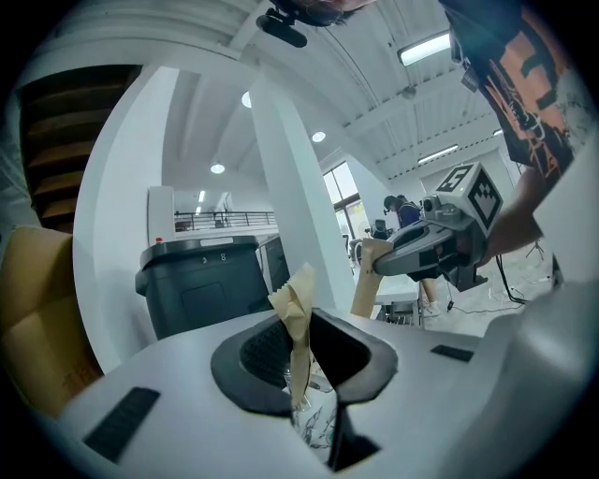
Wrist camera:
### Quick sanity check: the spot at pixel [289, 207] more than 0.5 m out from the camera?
yes

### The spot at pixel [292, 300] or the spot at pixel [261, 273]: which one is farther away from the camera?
spot at pixel [261, 273]

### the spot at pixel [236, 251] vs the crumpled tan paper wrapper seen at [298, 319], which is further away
spot at pixel [236, 251]

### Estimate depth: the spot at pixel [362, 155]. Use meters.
2.704

